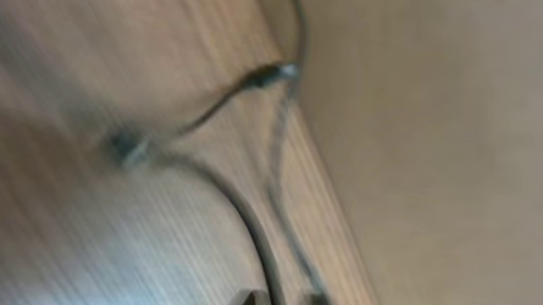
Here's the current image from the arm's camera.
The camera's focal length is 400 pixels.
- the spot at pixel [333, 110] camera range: 9.4 inches.
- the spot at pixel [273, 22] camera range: 9.6 inches.
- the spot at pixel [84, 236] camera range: 7.0 inches.
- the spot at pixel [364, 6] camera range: 7.8 inches.
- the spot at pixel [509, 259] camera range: 7.6 inches.
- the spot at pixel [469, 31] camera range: 6.6 inches.
